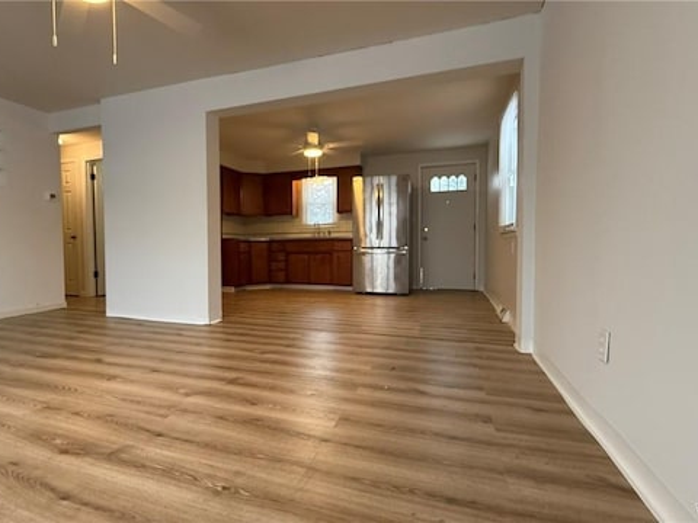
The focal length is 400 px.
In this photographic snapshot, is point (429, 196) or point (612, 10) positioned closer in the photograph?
point (612, 10)

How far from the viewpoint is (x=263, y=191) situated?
24.4 feet

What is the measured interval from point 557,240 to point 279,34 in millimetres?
2246

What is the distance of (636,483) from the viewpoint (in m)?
1.26

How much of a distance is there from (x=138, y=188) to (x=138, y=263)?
2.47 feet

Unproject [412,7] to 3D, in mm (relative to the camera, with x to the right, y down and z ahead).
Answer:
(378, -1592, 2570)

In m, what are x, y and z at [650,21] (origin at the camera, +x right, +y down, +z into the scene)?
(0.88, -0.71, 1.29)

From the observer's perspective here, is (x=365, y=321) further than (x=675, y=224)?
Yes

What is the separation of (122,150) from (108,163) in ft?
0.76

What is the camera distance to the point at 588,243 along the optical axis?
176cm

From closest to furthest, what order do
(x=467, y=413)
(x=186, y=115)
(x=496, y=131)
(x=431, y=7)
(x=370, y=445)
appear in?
(x=370, y=445)
(x=467, y=413)
(x=431, y=7)
(x=186, y=115)
(x=496, y=131)

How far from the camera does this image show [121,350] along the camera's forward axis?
262cm

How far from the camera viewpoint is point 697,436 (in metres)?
1.03

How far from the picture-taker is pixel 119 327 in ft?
11.1

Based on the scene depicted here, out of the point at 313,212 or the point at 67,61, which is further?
the point at 313,212

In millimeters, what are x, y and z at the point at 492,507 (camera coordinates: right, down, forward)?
(376, 663, 1128)

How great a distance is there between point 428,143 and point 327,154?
66.2 inches

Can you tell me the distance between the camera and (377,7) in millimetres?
2542

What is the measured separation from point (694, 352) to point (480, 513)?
0.65 m

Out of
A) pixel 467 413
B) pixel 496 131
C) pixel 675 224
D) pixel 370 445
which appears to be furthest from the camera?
pixel 496 131

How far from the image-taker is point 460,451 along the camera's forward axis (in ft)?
4.71

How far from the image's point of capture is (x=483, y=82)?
12.9 ft

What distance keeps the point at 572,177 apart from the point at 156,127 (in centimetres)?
346
